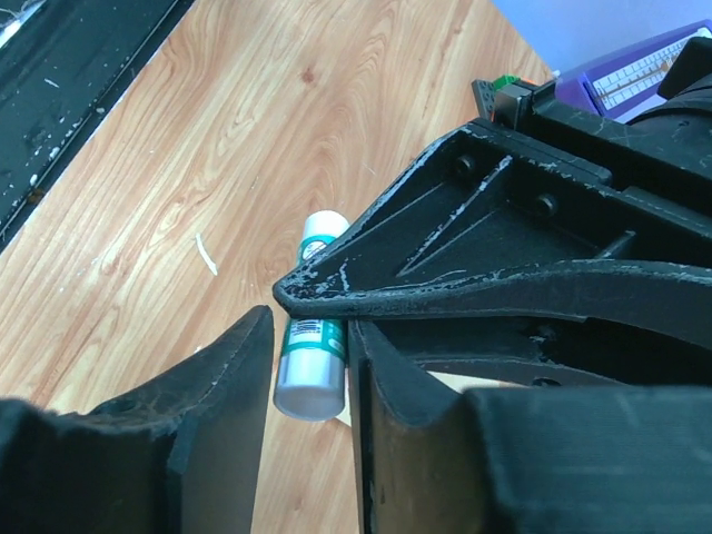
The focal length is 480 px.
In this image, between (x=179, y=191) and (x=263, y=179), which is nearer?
(x=179, y=191)

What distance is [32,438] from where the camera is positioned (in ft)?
0.111

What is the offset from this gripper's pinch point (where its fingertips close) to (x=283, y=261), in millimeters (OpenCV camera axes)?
(-46, -21, 246)

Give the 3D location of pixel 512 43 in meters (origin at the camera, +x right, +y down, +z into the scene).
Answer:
(0.224, -0.322, 0.698)

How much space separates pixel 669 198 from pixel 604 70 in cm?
62.3

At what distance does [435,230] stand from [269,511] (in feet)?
0.958

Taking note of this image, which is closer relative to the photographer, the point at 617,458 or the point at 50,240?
the point at 617,458

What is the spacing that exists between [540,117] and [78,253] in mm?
286

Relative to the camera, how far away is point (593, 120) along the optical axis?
14.2 cm

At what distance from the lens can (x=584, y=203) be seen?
0.130 m

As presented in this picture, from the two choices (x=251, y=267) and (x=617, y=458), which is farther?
(x=251, y=267)

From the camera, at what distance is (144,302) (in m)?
0.321

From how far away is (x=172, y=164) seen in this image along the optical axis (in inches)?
13.90

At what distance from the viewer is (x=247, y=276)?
37.2cm

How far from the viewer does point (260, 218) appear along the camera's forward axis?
390mm

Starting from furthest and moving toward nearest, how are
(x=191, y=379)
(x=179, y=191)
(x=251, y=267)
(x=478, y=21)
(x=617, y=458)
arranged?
(x=478, y=21), (x=251, y=267), (x=179, y=191), (x=191, y=379), (x=617, y=458)

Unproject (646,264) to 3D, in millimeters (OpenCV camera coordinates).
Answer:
(65, -1, 110)

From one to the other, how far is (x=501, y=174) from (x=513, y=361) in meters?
0.055

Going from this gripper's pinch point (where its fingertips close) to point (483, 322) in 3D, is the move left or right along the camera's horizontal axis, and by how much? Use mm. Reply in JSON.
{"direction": "right", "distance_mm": 55}

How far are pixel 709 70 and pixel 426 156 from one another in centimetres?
13.3

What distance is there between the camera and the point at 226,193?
37.5cm

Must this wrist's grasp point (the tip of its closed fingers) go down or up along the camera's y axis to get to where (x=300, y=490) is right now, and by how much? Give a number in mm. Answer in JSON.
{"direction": "down", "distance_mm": 154}

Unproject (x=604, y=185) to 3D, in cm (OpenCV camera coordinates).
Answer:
(6.6, -2.2, 13.0)

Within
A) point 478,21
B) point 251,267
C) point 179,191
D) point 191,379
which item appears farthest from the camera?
point 478,21

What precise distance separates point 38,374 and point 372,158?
0.340 metres

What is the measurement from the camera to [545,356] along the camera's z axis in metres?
0.143

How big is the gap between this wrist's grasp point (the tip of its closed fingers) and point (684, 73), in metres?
0.187
